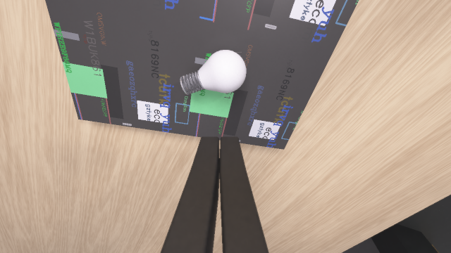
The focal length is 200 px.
Question: distance left right from fingers to the book at column 175, row 41? Answer in a sentence.
Answer: To be in line with the book at column 175, row 41, the fingertips should slide 0.033 m left.

Question: Does the spot at pixel column 313, row 145 lie on the left-hand or right-hand side of the gripper? Answer in a sentence.
Answer: Relative to the end effector, the spot at pixel column 313, row 145 falls on the right.

Question: How far off is the bulb at column 217, row 74 from the hand's fingertips? Reply in plain English.
Answer: Distance from the fingertips to the bulb at column 217, row 74: 0.052 m.

Question: Is the tool tip left of the spot at pixel column 449, row 122? Yes or no?
Answer: yes

Question: Is the spot at pixel column 396, row 192 leftwards compared to the claw? Yes or no?
Answer: no

